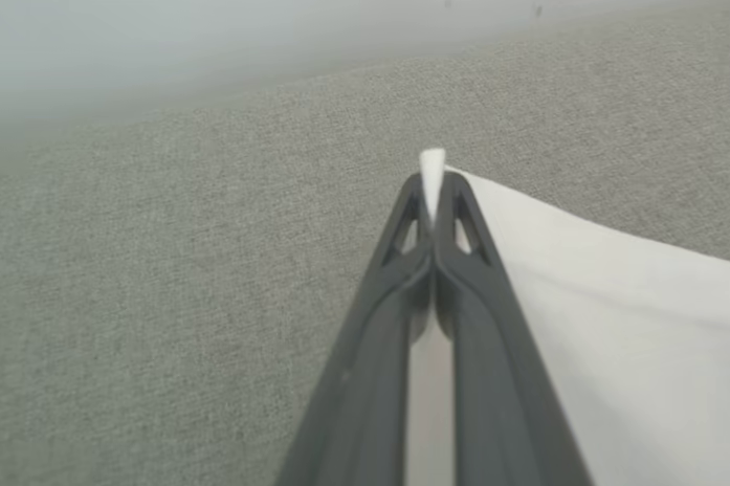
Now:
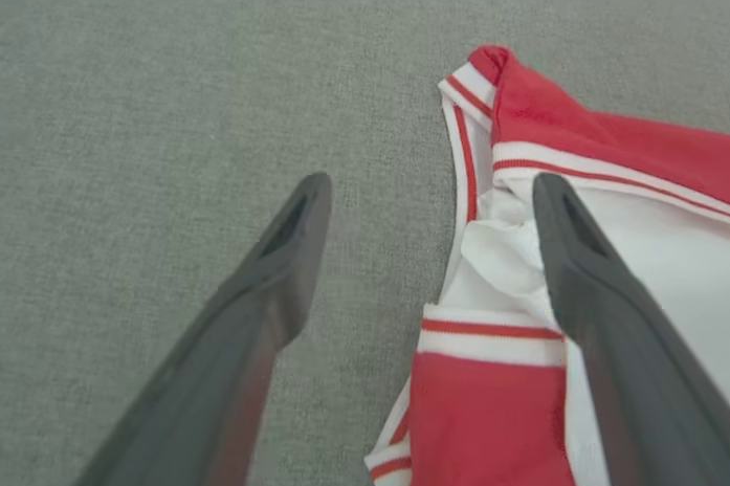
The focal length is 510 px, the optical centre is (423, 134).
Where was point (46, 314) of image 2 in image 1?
out of view
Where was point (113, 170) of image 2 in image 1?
out of view
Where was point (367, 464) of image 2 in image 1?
out of view
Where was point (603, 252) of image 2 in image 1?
on the gripper
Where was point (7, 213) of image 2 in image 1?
out of view
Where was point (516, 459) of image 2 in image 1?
out of view
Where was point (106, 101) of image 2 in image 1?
out of view
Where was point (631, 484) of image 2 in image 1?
on the gripper
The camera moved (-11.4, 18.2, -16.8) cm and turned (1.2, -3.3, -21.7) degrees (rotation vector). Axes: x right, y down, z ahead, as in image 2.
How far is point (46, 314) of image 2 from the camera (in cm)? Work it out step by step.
In image 1: out of view, so can't triangulate
Depth ≈ 15.4 cm
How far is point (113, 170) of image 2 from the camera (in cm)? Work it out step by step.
In image 1: out of view, so can't triangulate
Depth ≈ 18.1 cm
